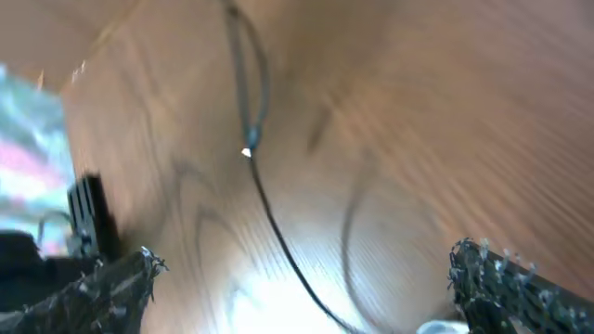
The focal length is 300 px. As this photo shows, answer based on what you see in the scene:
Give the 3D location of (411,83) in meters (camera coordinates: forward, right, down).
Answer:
(0.330, 0.129, -0.090)

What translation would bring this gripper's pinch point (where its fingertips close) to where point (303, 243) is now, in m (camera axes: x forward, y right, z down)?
(0.238, 0.011, 0.051)

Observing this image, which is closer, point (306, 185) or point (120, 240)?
point (306, 185)

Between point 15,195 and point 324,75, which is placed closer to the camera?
point 324,75

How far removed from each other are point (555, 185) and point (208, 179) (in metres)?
0.383

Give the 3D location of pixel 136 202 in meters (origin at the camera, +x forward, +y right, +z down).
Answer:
(0.487, -0.255, 0.061)

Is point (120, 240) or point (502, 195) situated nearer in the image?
point (502, 195)

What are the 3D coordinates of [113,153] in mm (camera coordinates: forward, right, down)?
(561, -338, -22)

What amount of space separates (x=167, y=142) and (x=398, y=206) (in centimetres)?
37.8

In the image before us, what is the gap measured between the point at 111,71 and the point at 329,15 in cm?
51.1

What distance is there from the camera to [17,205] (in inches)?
37.32

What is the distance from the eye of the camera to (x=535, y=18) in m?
0.291

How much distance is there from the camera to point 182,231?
0.422m

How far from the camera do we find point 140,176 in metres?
0.503

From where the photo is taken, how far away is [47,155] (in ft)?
2.875

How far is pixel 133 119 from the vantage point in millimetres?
564

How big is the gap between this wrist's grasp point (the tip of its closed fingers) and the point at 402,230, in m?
0.224

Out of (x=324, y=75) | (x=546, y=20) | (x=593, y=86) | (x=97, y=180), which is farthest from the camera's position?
(x=97, y=180)

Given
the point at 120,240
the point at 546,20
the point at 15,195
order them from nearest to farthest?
the point at 546,20 → the point at 120,240 → the point at 15,195

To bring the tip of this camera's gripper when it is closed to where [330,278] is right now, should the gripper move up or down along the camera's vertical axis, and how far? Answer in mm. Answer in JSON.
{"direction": "down", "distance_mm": 81}

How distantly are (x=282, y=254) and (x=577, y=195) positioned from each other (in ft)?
0.891

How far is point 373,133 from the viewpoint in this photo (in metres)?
0.334

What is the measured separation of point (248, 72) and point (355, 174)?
240 mm

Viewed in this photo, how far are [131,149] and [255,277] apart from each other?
349 millimetres

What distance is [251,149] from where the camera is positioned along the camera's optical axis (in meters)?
0.408

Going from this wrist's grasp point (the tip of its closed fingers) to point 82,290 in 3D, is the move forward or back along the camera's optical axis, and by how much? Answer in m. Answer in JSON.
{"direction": "back", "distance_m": 0.024}

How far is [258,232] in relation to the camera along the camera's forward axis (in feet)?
1.193
